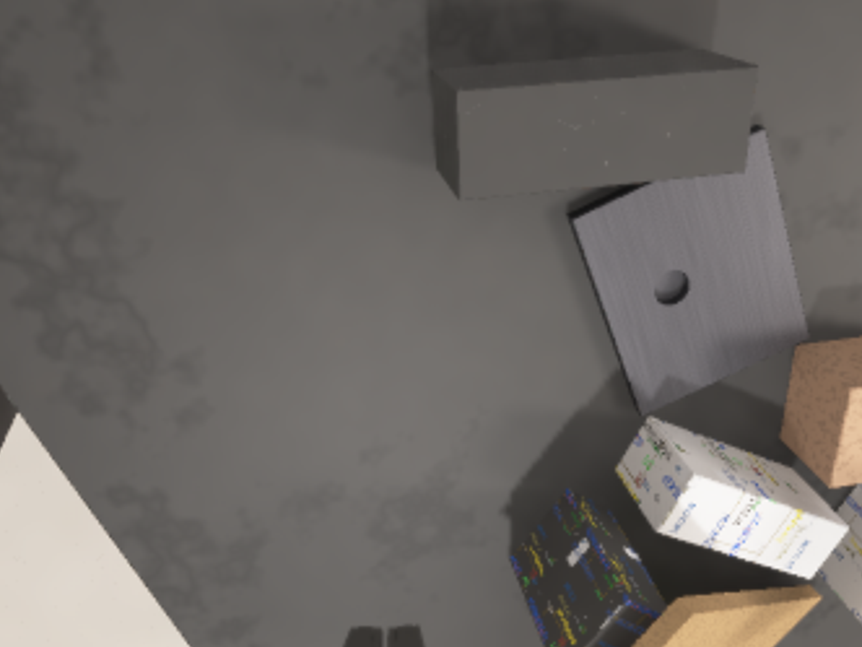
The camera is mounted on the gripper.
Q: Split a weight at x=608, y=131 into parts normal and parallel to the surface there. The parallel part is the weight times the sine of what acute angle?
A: 0°
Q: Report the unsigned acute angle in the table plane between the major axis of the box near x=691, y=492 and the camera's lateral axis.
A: 26°
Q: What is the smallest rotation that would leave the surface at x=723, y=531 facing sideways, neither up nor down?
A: 90°
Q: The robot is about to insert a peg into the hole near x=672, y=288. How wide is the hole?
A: 2 centimetres
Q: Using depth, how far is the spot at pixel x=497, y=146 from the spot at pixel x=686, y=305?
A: 15 centimetres
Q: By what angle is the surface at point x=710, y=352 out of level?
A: 0°
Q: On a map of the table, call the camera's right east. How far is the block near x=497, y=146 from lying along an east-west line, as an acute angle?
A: 3°
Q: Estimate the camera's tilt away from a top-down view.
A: 26°
